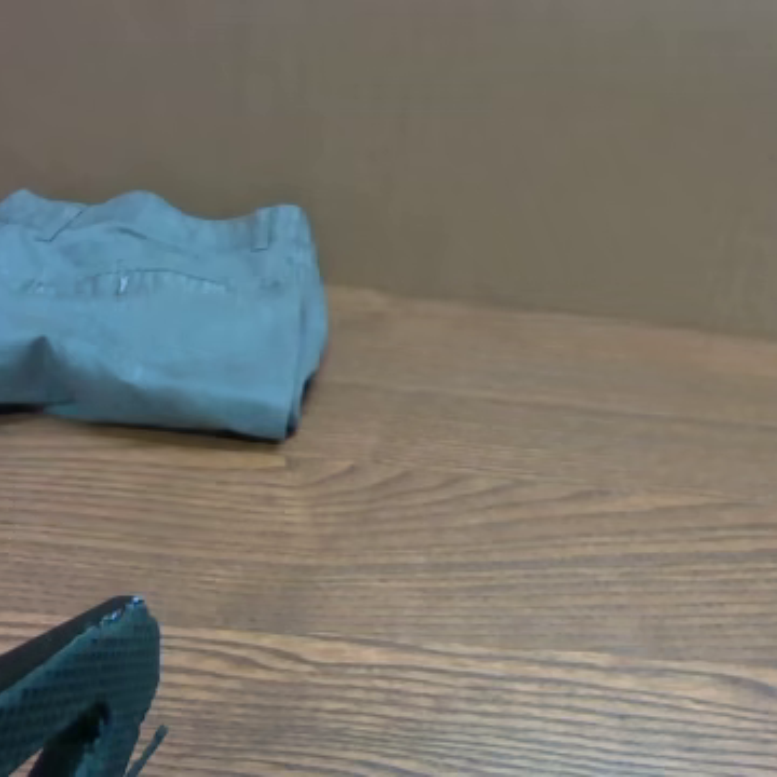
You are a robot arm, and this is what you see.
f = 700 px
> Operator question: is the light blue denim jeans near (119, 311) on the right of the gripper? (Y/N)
N.
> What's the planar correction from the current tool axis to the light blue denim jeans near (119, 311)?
Left 22.9 cm / down 7.2 cm.
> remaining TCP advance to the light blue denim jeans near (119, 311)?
About 33.1 cm.
